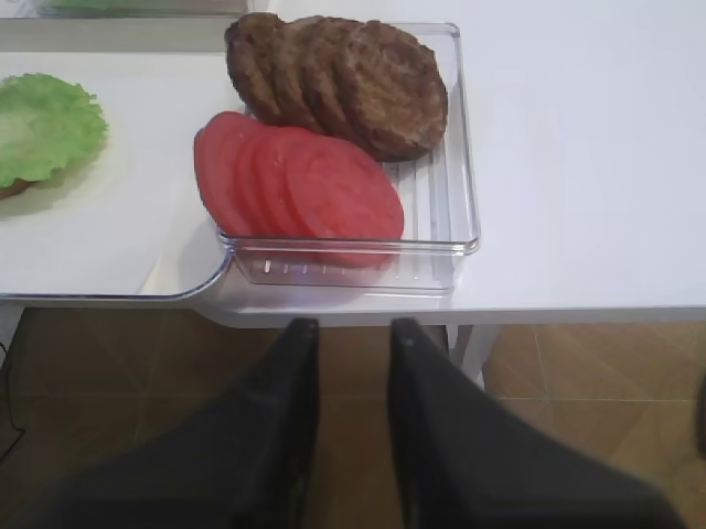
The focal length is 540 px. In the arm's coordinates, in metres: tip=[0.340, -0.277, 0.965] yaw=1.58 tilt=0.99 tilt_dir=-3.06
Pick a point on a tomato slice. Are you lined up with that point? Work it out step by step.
Tomato slice: at (218, 142)
Where the gripper would land if lowered vertically: (385, 488)
Offset right in the image ≈ -0.078 m
Offset up in the image ≈ 0.153 m
Image right, in the arm's axes = (cos(yaw), sin(yaw)) = (cos(1.58), sin(1.58)) = (-0.009, 1.000)
Image up, in the arm's axes = (-sin(yaw), cos(yaw)) = (-1.000, -0.009)
Move = offset right × image right + offset up × image up = -0.078 × (-0.009, 1.000) + 0.153 × (-1.000, -0.009) = (-0.152, -0.079) m
Target = tip + move = (0.340, -0.277) + (-0.152, -0.079) = (0.188, -0.356) m
Length of the move = √((-0.152)² + (-0.079)²) = 0.171 m
Lined up (within 0.02 m)? 0.171 ≥ 0.02, so no
